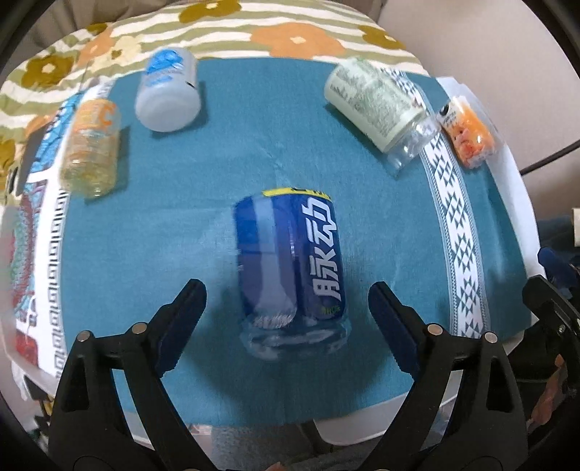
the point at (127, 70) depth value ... 44 cm
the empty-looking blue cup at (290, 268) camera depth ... 10 cm
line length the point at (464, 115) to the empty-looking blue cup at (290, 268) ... 28 cm
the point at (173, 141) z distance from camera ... 18 cm
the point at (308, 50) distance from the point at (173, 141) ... 58 cm
